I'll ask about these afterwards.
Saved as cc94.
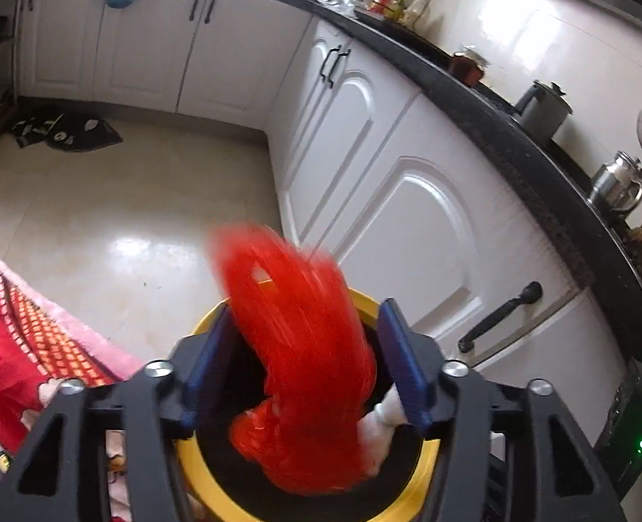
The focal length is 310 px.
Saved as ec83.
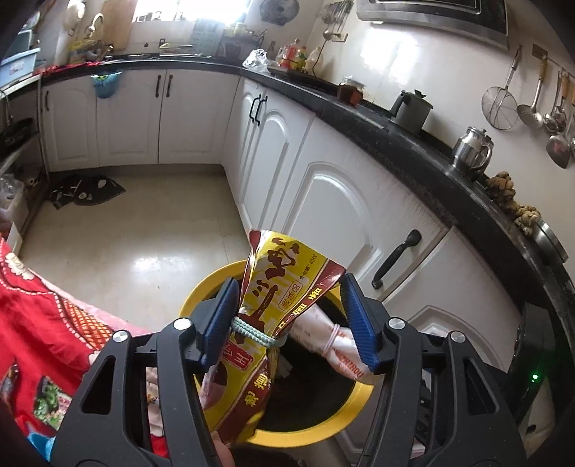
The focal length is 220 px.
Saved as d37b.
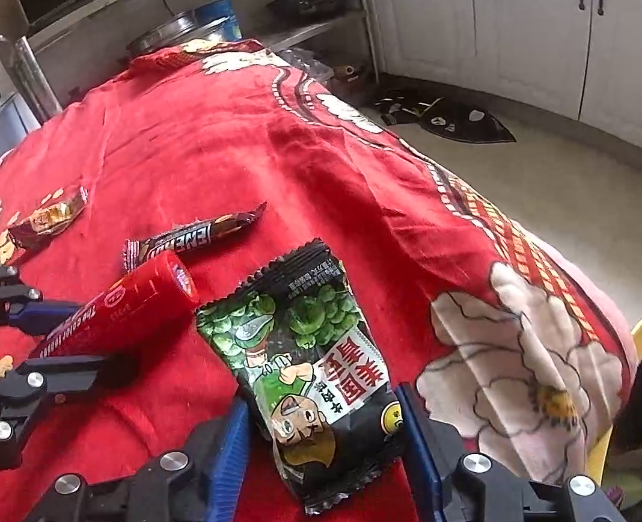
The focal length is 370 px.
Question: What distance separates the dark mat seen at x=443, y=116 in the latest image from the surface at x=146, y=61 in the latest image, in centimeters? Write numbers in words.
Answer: One hundred ten centimetres.

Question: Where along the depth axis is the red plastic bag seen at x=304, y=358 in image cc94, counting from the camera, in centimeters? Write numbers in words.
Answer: Ten centimetres.

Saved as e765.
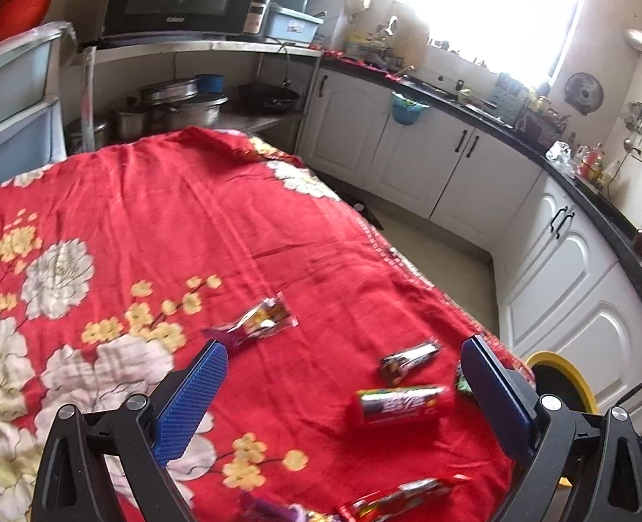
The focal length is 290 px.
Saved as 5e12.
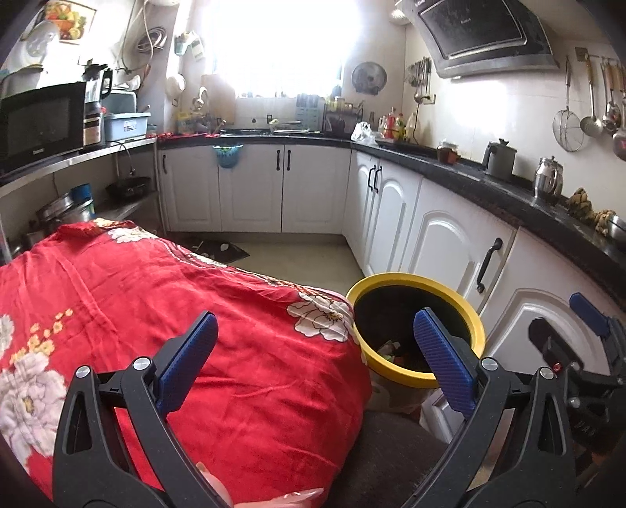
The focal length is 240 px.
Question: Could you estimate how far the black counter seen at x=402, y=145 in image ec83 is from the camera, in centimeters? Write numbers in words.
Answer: Twenty-five centimetres.

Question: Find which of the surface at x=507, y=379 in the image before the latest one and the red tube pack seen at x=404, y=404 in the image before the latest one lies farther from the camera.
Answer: The red tube pack seen at x=404, y=404 in the image before the latest one.

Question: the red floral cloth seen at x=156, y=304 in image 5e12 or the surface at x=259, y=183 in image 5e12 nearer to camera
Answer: The red floral cloth seen at x=156, y=304 in image 5e12.

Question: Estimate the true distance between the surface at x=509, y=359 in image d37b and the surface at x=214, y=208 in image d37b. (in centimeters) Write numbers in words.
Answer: Seventeen centimetres.

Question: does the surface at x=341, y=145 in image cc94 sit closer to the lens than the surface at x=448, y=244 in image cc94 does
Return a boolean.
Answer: False

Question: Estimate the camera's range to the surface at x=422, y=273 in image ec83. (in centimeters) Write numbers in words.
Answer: Twenty-seven centimetres.

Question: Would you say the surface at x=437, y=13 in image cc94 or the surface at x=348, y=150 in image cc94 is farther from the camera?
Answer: The surface at x=437, y=13 in image cc94.

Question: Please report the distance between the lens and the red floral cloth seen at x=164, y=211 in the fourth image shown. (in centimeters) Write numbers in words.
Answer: Thirty-four centimetres.

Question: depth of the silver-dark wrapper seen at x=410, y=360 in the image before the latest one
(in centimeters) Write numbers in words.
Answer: Twenty-six centimetres.

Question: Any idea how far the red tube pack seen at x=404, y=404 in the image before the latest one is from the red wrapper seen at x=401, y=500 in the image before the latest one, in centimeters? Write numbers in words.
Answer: Eight centimetres.

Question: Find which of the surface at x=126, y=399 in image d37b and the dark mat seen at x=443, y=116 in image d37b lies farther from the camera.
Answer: The dark mat seen at x=443, y=116 in image d37b.

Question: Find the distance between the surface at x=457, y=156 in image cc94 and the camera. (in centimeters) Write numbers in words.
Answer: Thirty-seven centimetres.

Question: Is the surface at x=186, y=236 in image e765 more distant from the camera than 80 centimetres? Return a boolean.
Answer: False

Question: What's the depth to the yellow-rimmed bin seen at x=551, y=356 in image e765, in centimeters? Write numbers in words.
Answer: Thirty-nine centimetres.

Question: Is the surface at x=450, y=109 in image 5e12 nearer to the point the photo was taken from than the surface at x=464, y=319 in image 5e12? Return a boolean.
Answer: False

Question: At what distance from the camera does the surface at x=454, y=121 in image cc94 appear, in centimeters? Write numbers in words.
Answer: Thirty-seven centimetres.

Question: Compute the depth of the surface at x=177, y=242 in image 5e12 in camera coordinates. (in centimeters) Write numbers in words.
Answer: One hundred forty-nine centimetres.

